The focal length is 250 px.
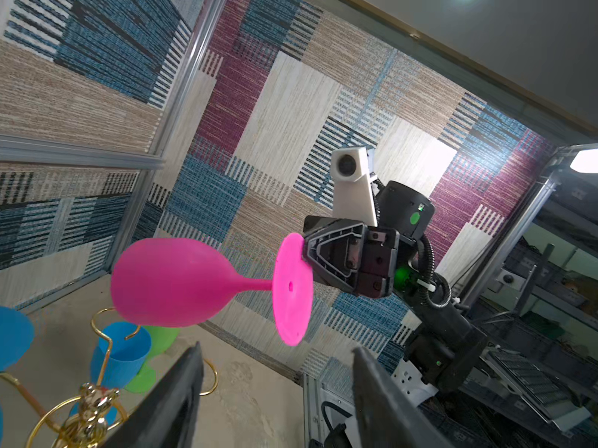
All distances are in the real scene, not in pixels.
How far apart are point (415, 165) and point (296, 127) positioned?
13.94 inches

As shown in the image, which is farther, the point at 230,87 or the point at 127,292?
the point at 230,87

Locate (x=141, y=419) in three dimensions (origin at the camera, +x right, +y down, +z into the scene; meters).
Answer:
(-0.039, 0.045, 0.060)

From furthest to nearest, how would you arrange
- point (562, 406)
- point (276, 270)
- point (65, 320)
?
1. point (562, 406)
2. point (65, 320)
3. point (276, 270)

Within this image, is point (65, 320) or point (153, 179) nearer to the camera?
point (65, 320)

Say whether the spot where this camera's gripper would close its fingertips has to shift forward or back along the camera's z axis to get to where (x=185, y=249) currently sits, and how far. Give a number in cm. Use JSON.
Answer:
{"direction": "forward", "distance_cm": 11.9}

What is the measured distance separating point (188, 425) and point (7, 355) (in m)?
0.23

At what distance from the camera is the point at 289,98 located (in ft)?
2.33

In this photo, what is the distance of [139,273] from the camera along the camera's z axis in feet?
0.67

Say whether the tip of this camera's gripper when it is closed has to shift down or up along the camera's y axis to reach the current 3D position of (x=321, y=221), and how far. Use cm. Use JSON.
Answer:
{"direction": "up", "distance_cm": 5.1}

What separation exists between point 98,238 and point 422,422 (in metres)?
0.88

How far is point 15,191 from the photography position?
41.2cm

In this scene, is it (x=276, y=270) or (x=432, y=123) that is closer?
(x=276, y=270)

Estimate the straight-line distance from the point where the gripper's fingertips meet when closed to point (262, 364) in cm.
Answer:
79.4

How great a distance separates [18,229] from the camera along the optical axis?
451 mm

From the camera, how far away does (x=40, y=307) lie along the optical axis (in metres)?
0.54

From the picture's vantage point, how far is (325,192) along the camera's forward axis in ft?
2.49

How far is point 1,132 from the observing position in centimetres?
34.5

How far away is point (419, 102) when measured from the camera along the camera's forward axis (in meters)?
0.71

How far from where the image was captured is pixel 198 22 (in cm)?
65.2

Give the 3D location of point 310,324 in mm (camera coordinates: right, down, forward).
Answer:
(32, 307, 842)

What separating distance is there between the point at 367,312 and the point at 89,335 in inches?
29.99

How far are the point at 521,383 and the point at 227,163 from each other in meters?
0.92

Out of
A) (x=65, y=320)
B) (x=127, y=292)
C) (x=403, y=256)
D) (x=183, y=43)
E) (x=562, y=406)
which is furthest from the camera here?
(x=562, y=406)

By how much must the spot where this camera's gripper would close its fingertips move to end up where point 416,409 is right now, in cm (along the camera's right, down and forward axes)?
(4.1, -0.1, -2.2)

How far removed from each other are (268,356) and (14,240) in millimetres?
737

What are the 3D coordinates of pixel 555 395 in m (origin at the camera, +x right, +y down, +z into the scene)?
(0.660, 0.414, 0.733)
